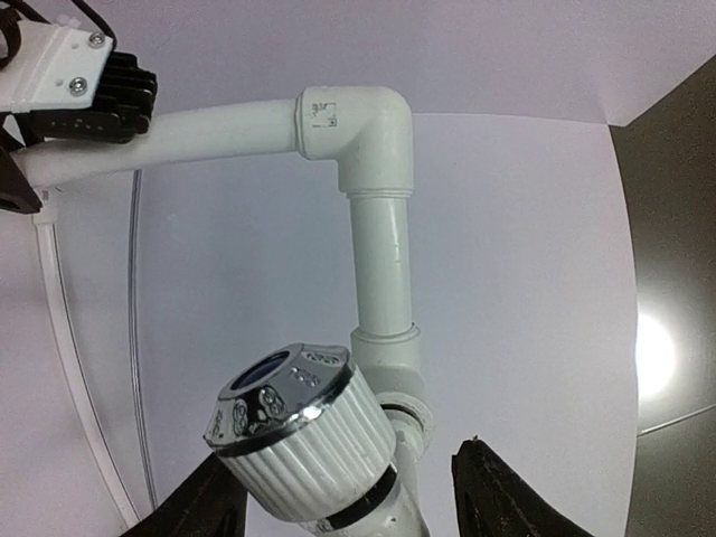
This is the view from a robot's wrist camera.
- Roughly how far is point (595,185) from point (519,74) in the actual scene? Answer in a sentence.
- The real-world distance between point (595,185) and point (519,74) is approximately 28.3 centimetres.
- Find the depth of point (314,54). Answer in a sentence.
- Point (314,54) sits 46.1 centimetres from the camera.
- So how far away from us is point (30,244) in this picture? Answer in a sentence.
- The distance between the camera and point (30,244) comes out to 33.8 centimetres.
